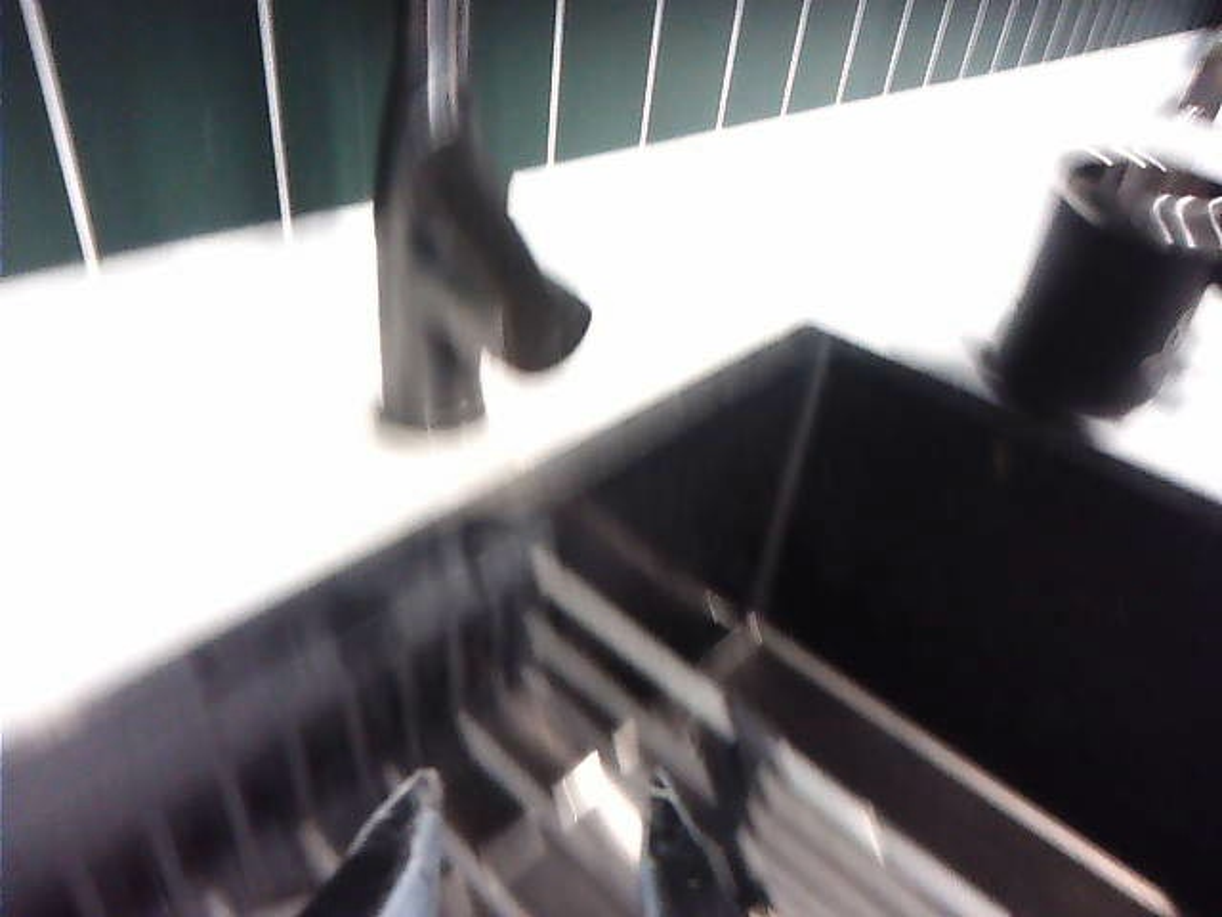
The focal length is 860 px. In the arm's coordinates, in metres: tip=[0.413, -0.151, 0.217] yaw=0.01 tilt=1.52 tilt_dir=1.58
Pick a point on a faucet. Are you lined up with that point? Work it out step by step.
Faucet: at (464, 291)
Going straight down, the gripper lands: below the picture
Gap right in the picture ≈ -0.046 m
Gap up in the picture ≈ 0.212 m
Picture right, in the arm's axes = (cos(yaw), sin(yaw)) = (cos(0.01), sin(0.01)) = (1.000, 0.010)
Picture up, in the arm's axes = (-sin(yaw), cos(yaw)) = (-0.010, 1.000)
Move = gap right · picture right + gap up · picture up = -0.046 · (1.000, 0.010) + 0.212 · (-0.010, 1.000) = (-0.048, 0.212) m
Goal = tip + move = (0.413, -0.151) + (-0.048, 0.212) = (0.365, 0.061) m
Length of the move = √((-0.048)² + 0.212²) = 0.217 m
Lined up (within 0.02 m)? 0.217 ≥ 0.02, so no
